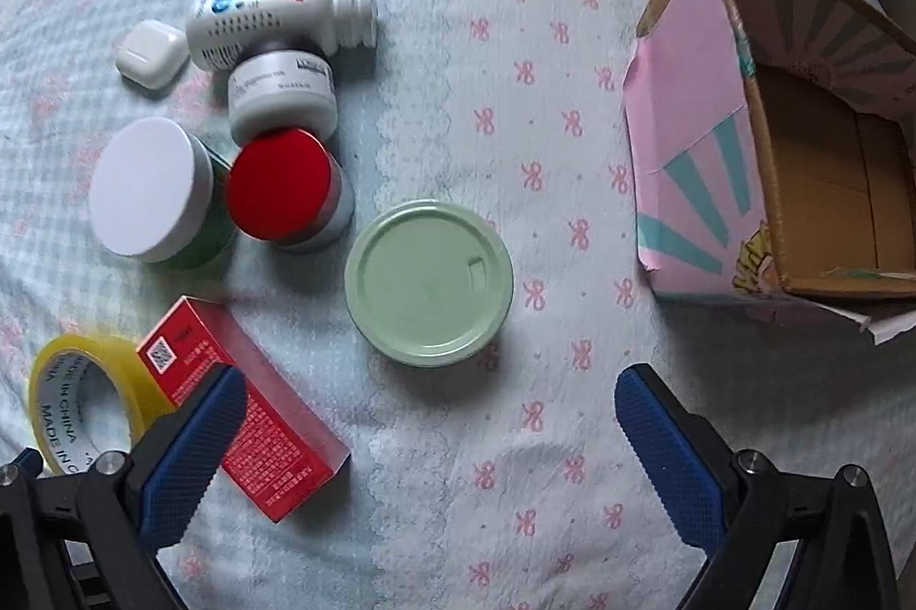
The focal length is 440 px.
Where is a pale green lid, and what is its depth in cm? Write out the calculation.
Position in the image: (429, 284)
Endpoints: (344, 284), (513, 284)
Apparent span = 513 - 344 = 169 px
Physical span ≈ 6.9 cm
Distance = focal length * physical span / apparent span = 440 * 6.9 / 169 = 18.0 cm
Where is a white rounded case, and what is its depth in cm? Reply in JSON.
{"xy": [149, 57], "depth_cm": 21.8}
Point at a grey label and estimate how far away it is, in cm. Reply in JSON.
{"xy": [283, 93], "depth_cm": 17.9}
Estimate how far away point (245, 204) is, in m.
0.182
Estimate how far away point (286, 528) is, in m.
0.185
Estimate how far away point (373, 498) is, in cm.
19.0
